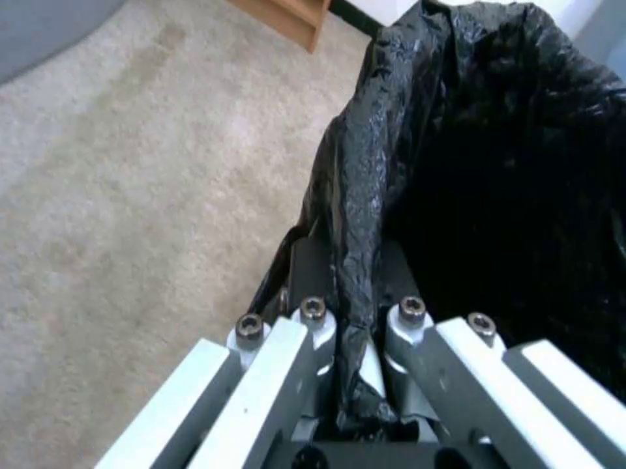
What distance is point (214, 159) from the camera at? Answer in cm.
53.4 cm
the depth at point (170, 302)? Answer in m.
0.386 m
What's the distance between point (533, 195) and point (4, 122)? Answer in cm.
58.9 cm
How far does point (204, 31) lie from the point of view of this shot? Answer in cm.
72.1 cm
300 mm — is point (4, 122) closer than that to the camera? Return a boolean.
false
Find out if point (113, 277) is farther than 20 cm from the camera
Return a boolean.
true
